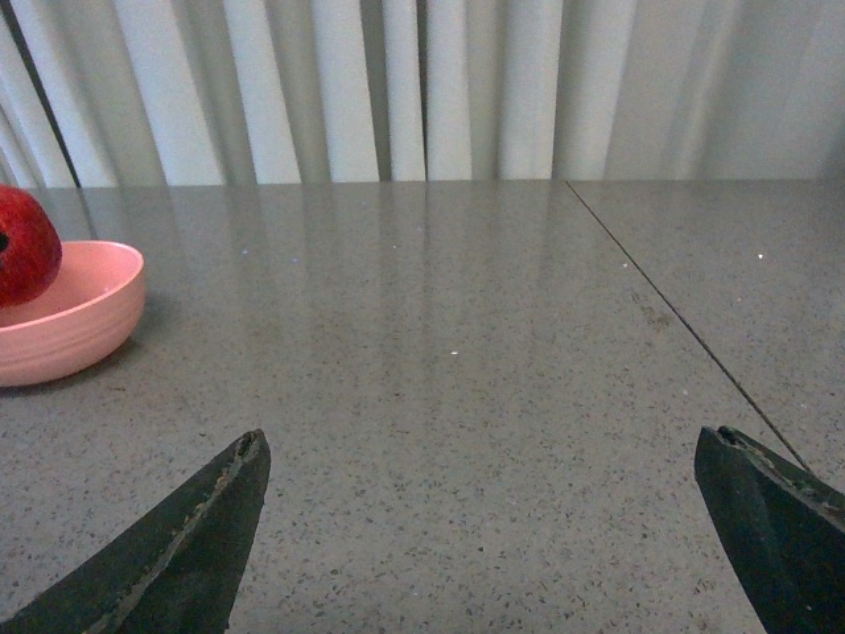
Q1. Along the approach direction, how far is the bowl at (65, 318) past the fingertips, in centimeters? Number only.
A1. 17.2

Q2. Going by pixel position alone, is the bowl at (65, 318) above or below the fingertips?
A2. above

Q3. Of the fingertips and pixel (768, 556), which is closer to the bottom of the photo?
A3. pixel (768, 556)

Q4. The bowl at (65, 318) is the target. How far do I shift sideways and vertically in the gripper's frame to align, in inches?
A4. left by 8.1, down by 2.8

